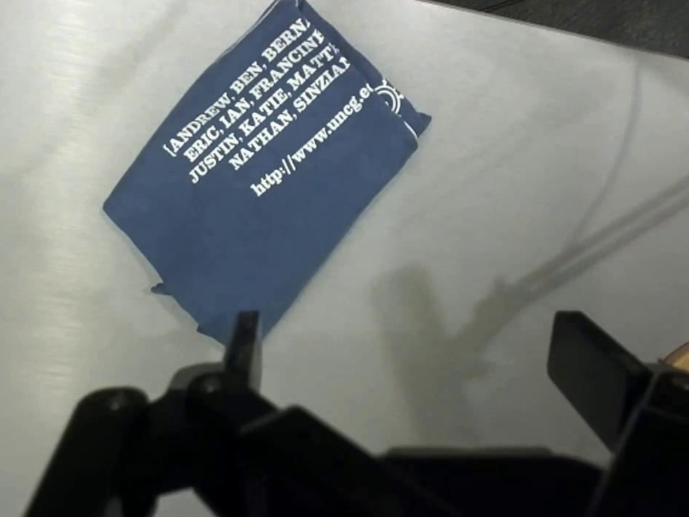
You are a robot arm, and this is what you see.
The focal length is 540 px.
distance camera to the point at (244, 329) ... 14.3 cm
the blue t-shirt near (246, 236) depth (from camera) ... 46.7 cm
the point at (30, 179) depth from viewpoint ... 45.1 cm
